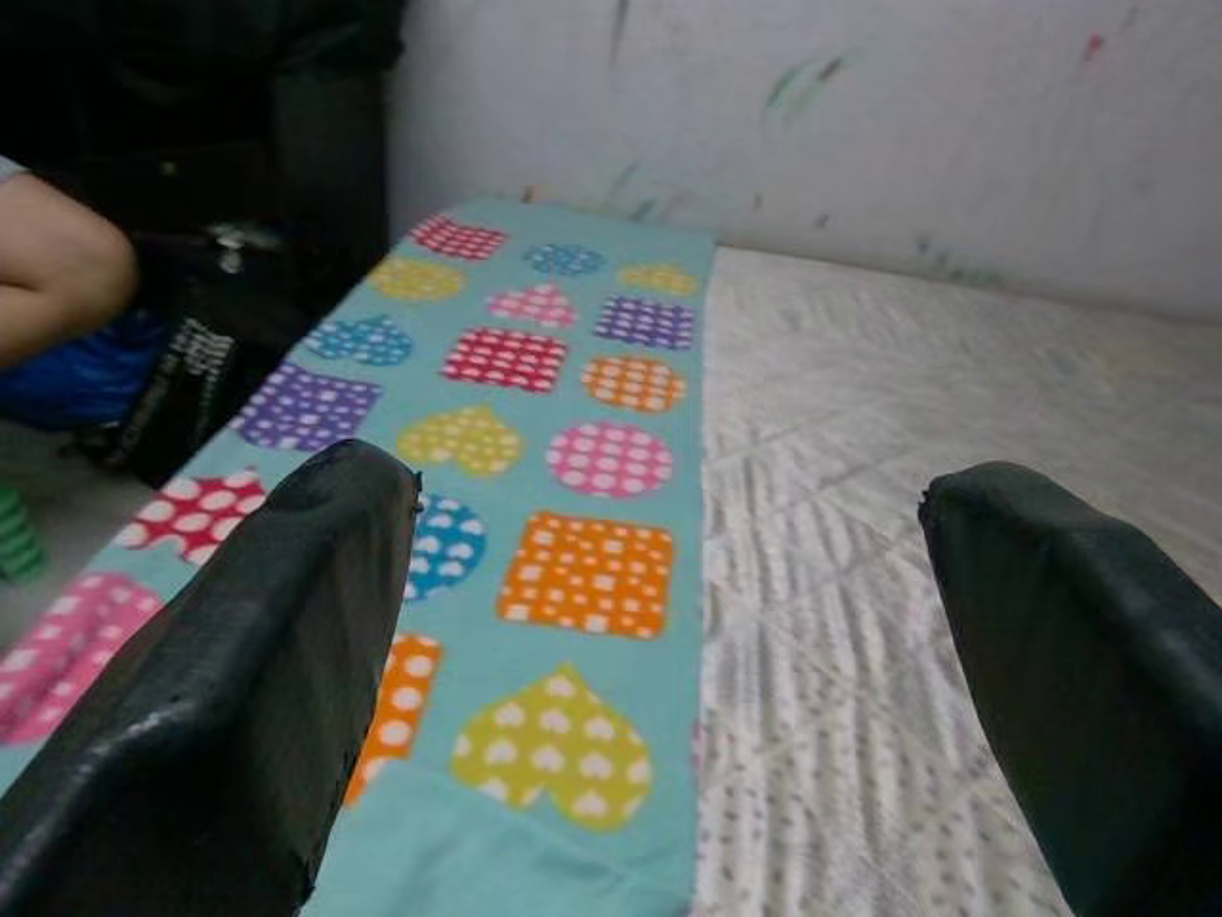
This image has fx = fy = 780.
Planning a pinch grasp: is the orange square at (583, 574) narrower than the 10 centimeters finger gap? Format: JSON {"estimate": false}
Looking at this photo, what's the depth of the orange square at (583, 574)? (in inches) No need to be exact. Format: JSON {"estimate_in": 26}
